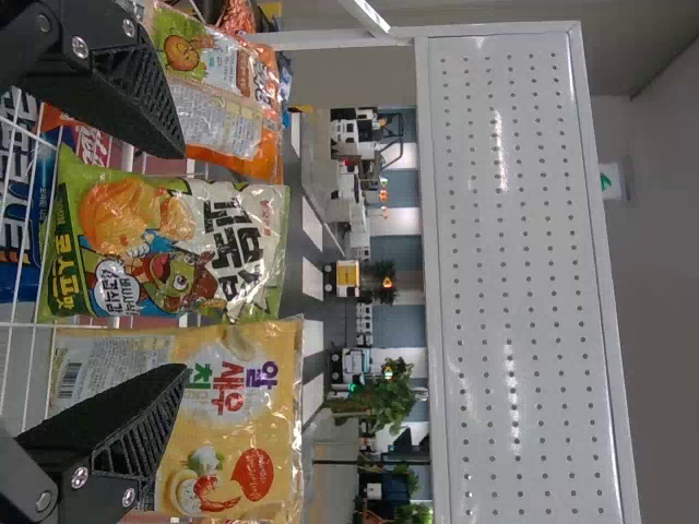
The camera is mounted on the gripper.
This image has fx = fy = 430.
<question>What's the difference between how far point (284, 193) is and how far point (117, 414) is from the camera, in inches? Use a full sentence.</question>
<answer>How much farther point (284, 193) is than point (117, 414) from the camera: 14.6 inches.</answer>
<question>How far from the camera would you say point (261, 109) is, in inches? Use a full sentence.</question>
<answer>Point (261, 109) appears at a camera distance of 18.6 inches.</answer>
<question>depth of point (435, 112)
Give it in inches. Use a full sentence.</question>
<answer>The range from the camera to point (435, 112) is 18.8 inches.</answer>
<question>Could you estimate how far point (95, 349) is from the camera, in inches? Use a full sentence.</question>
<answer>The depth of point (95, 349) is 15.2 inches.</answer>
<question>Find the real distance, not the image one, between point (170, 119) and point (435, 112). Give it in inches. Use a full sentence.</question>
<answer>The actual distance between point (170, 119) and point (435, 112) is close to 15.3 inches.</answer>
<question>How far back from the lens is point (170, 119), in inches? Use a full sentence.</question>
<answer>The estimated depth of point (170, 119) from the camera is 5.5 inches.</answer>
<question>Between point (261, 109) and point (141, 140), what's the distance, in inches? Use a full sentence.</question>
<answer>Point (261, 109) and point (141, 140) are 14.0 inches apart.</answer>
